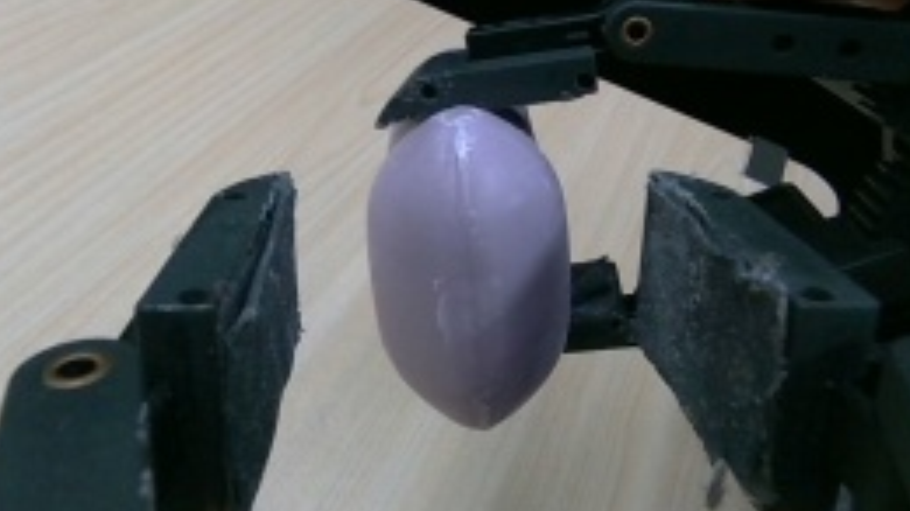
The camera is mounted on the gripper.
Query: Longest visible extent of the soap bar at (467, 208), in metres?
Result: about 0.049 m
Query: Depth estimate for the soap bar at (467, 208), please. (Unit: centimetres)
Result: about 10.7 cm
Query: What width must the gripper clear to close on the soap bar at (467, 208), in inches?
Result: about 1.2 in
